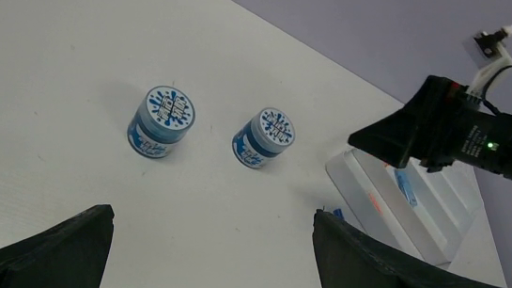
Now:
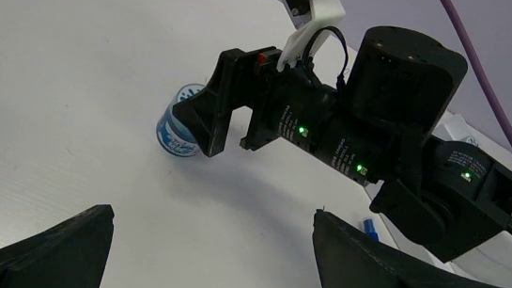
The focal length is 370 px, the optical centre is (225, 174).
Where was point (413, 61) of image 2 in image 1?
moved
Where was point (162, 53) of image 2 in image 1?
[128, 58]
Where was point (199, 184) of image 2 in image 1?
[173, 184]
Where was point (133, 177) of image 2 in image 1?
[108, 180]
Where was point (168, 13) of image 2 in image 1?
[133, 20]
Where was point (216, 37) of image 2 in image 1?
[181, 41]
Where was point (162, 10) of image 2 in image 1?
[126, 17]
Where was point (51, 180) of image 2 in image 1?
[24, 187]
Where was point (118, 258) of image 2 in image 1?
hidden
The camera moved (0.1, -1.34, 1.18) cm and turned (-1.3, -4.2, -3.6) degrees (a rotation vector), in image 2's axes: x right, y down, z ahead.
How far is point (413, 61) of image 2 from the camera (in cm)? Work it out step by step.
Same point in image 1: it moved, so can't triangulate
Estimated depth ≈ 23.3 cm
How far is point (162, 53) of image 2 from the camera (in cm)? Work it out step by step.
Same point in image 1: (128, 58)
Lens distortion: small
Corrected for the turn = (128, 58) rotated by (1.3, 4.2, 3.6) degrees = (163, 46)
Shift in y = 46 - 53 = -7 px, too small to triangulate
Estimated depth ≈ 51.1 cm
